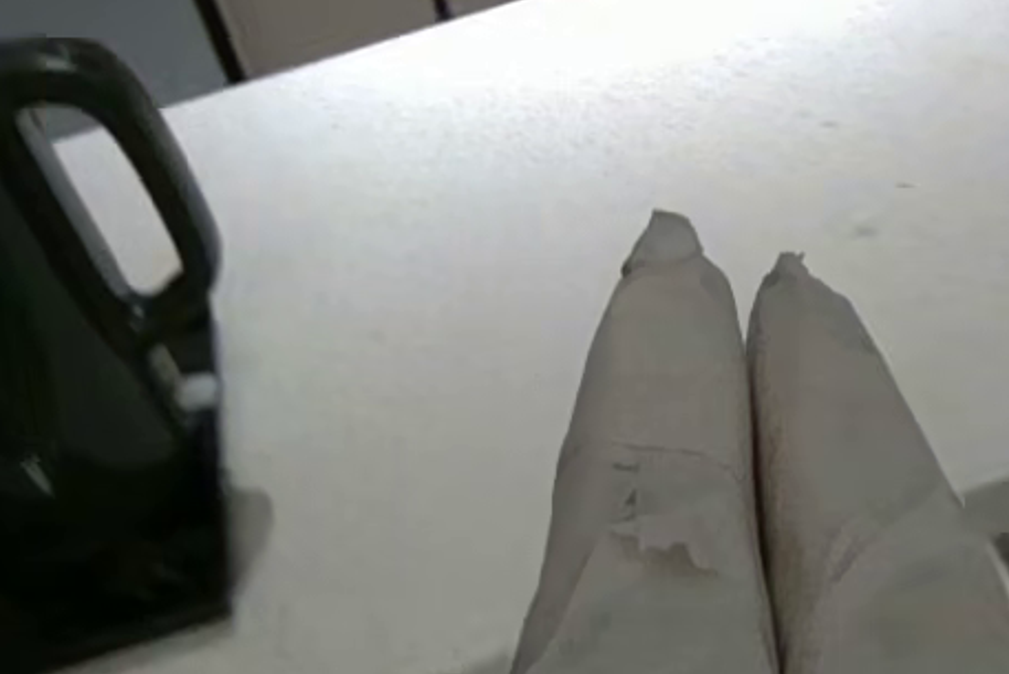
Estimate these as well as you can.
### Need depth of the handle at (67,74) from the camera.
58.6 cm

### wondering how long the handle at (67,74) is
15.3 cm

